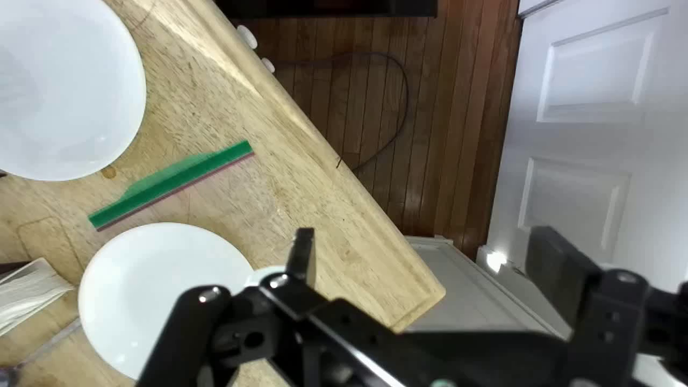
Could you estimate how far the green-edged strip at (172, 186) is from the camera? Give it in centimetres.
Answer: ~38.4 cm
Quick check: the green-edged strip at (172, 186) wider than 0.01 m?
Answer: yes
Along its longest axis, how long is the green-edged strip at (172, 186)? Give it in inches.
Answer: ~6.7 in
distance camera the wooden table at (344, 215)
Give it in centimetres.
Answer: ~40.6 cm
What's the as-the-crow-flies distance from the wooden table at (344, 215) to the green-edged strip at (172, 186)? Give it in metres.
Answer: ~0.171 m
